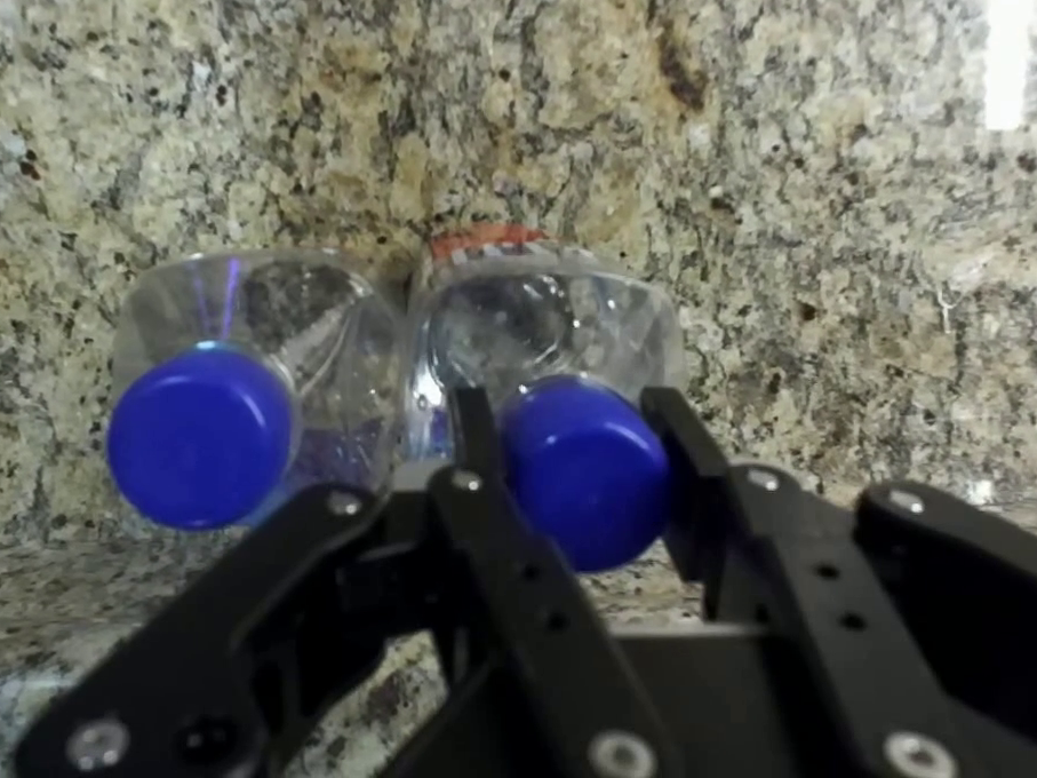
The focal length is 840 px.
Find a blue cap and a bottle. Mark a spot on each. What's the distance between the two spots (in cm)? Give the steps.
Blue cap: at (199, 436), depth: about 14.3 cm
Bottle: at (218, 364), depth: about 14.6 cm
Difference in the image plane: about 1.3 cm
Depth difference = 14.6 - 14.3 = 0.3 cm
Straight-line distance = sqrt(difference in the image plane^2 + depth difference^2) = sqrt(1.3^2 + 0.3^2) = 1.3 cm
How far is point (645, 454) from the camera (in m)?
0.142
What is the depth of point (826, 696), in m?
0.077
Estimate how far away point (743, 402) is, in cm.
32.3
